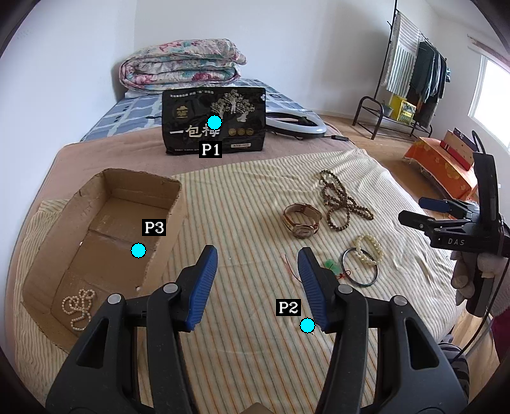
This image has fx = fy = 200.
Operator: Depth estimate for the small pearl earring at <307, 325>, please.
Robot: Approx. 192 millimeters
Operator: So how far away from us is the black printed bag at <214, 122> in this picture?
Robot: Approx. 408 millimeters
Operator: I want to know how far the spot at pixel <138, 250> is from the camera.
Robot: Approx. 229 millimeters
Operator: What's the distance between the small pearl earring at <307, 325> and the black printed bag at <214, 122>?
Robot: Approx. 416 millimeters
